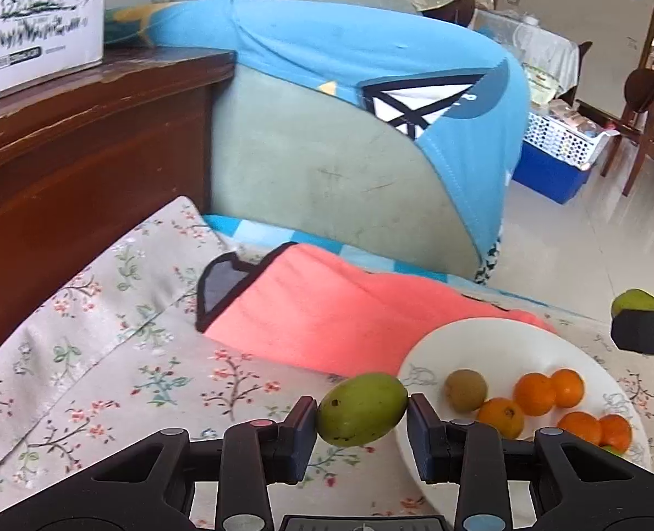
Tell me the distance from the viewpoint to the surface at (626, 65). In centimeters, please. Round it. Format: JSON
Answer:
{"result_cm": 319}
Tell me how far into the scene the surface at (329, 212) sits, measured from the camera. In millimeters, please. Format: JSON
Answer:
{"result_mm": 436}
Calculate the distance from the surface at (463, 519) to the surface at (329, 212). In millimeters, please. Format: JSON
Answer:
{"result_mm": 392}
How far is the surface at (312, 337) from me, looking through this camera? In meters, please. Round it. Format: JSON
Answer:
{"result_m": 0.28}
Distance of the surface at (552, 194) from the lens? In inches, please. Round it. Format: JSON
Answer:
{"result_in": 62}
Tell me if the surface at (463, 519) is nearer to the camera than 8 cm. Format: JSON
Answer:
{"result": true}
